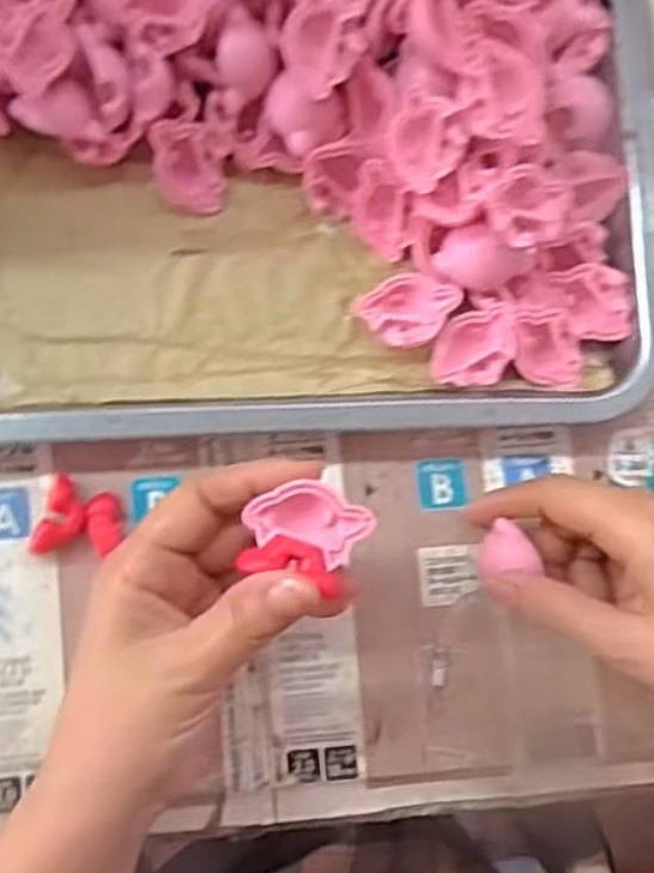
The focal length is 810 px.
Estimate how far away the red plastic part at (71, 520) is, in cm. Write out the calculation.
Endpoints: (31, 532), (125, 531)
True size: about 3.6 cm
Apparent size = sqrt((125 - 31)^2 + (532 - 531)^2) = 94 px
Depth = focal length * true size / apparent size = 810 * 3.6 / 94 = 31.0 cm
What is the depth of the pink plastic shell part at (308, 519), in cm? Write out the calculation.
Endpoints: (248, 502), (368, 537)
True size: about 3.9 cm
Apparent size = sqrt((368 - 248)^2 + (537 - 502)^2) = 125 px
Depth = focal length * true size / apparent size = 810 * 3.9 / 125 = 25.3 cm
